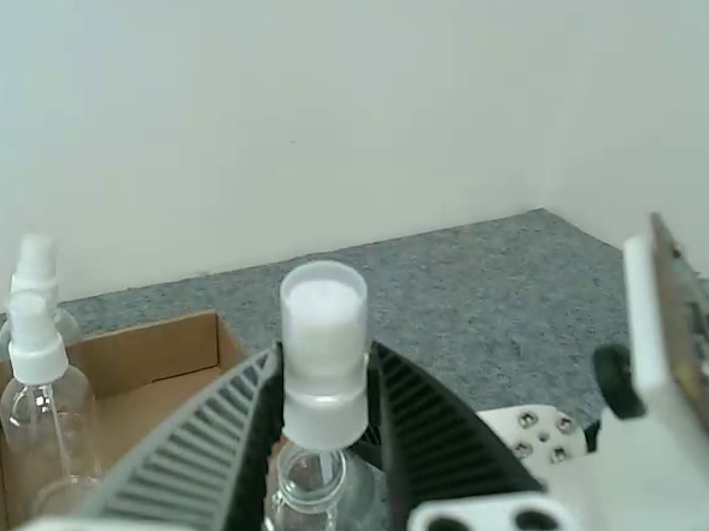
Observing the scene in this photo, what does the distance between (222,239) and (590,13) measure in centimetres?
56.7

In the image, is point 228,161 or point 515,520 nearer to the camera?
point 515,520

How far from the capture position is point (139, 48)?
1.466ft

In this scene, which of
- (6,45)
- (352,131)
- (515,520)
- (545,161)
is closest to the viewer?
(515,520)

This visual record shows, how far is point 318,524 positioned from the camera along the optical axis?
6.76 inches

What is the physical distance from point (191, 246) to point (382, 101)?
0.26 metres

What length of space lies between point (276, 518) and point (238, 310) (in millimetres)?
370

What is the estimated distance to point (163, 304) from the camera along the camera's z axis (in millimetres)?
523

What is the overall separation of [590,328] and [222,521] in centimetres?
58.0

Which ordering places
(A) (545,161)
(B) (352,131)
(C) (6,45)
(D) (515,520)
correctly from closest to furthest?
(D) (515,520)
(C) (6,45)
(B) (352,131)
(A) (545,161)

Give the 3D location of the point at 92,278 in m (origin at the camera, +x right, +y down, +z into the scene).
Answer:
(-0.249, 0.013, 0.517)

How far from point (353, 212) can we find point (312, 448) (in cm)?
53.5

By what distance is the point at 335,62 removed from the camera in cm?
55.2

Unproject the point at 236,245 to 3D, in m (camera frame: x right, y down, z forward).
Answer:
(-0.128, -0.022, 0.590)

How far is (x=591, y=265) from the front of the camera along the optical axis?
722 millimetres

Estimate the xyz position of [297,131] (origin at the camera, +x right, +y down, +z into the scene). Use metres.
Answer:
(-0.060, -0.139, 0.566)

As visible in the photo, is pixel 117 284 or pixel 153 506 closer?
pixel 153 506

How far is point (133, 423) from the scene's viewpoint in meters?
0.38

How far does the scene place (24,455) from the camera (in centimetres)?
28.5

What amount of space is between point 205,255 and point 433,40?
0.34m

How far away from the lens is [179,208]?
1.749 ft

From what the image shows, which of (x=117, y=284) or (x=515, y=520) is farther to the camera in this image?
(x=117, y=284)

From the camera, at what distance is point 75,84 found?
43.4cm
